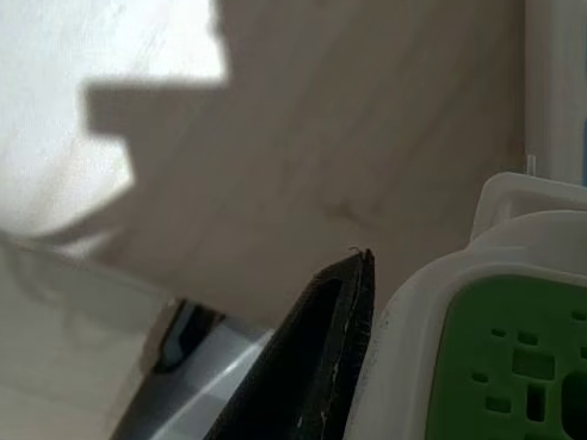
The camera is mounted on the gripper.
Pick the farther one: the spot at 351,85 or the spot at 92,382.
The spot at 92,382.

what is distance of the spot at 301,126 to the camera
8.4 inches.

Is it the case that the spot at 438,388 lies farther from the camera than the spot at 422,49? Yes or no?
No.

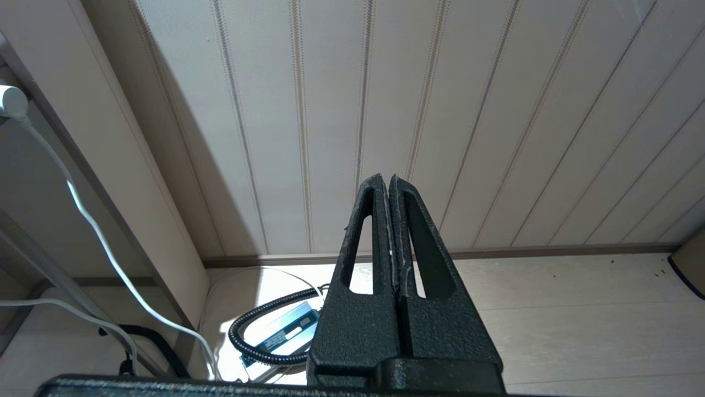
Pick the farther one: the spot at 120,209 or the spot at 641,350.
The spot at 641,350.

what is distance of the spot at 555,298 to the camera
35.8 inches.

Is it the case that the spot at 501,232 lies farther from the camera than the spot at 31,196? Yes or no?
Yes.

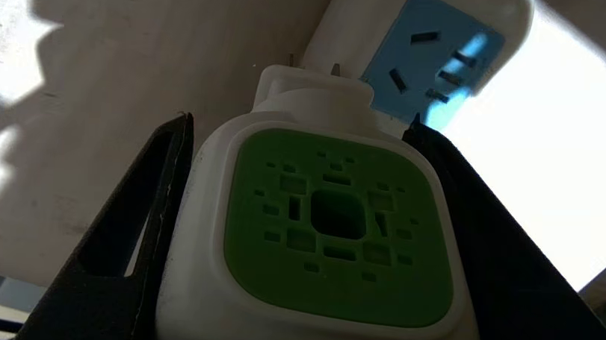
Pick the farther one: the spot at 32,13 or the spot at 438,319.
The spot at 32,13.

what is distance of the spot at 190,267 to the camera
3.0 inches.

